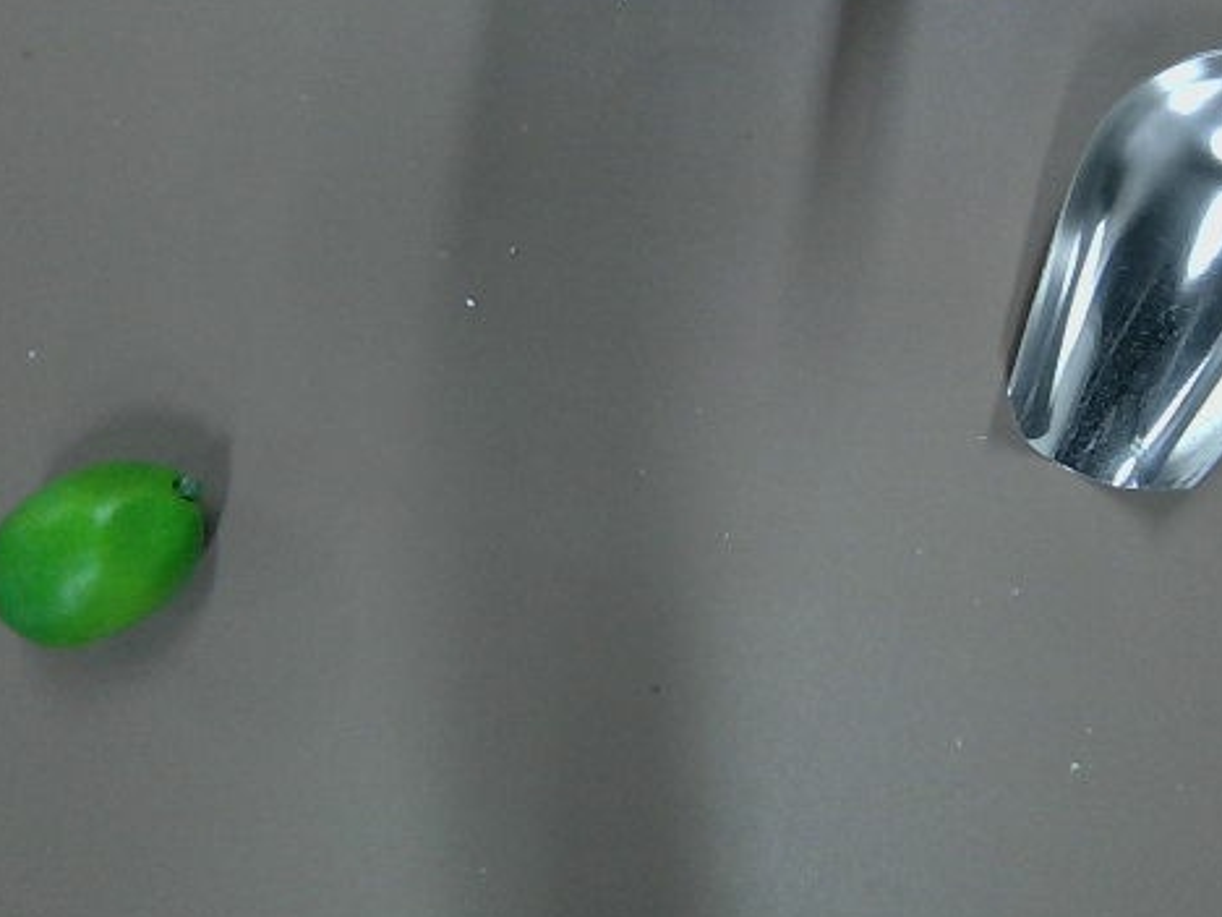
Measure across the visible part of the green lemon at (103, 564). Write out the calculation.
Physical size ≈ 5.2 cm
Endpoints: (60, 477), (132, 622)
Apparent size = √((132 − 60)² + (622 − 477)²) = 162 px
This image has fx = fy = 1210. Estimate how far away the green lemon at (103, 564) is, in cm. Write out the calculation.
Distance from the camera = focal length × physical size / apparent size = 1210 × 5.2 / 162 = 38.8 cm
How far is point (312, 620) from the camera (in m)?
0.42
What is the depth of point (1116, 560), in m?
0.42
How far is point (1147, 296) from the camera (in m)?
0.40
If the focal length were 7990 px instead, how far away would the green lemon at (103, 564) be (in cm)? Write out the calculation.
Distance from the camera = focal length × physical size / apparent size = 7990 × 5.2 / 162 = 256.5 cm
